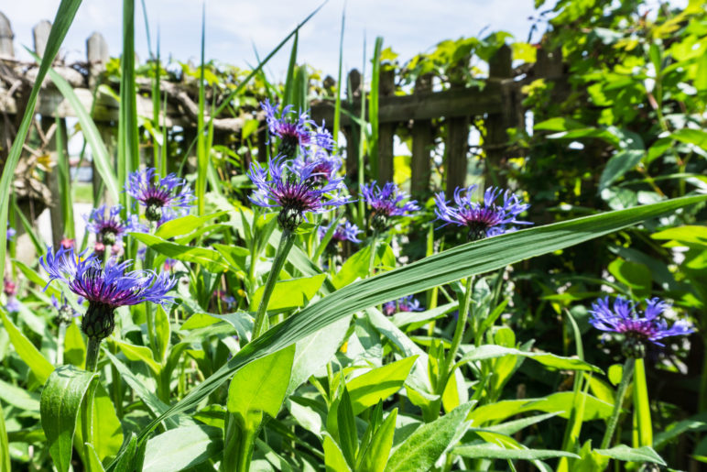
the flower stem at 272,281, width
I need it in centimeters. roughly 0.5 cm
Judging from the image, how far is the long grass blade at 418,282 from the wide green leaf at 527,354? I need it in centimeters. roughly 17.3 cm
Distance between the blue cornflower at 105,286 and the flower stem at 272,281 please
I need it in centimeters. roughly 8.6 cm
